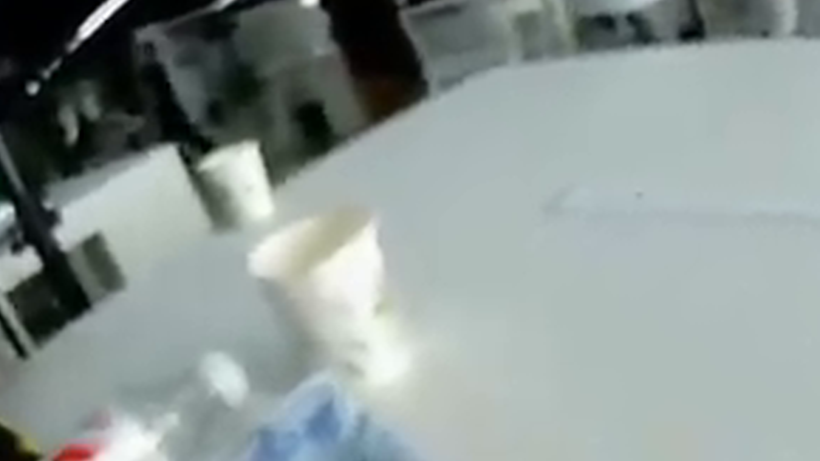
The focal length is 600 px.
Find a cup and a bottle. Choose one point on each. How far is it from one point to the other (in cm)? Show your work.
Cup: pixel (323, 275), depth ≈ 26.2 cm
Bottle: pixel (139, 448), depth ≈ 25.0 cm
Gap in the image plane ≈ 11.6 cm
Depth gap = 26.2 − 25.0 = 1.2 cm
Distance = √(gap in the image plane² + depth gap²) = √(11.6² + 1.2²) = 11.7 cm
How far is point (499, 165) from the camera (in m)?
0.557
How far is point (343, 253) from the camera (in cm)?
26.3
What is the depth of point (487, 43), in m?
2.517
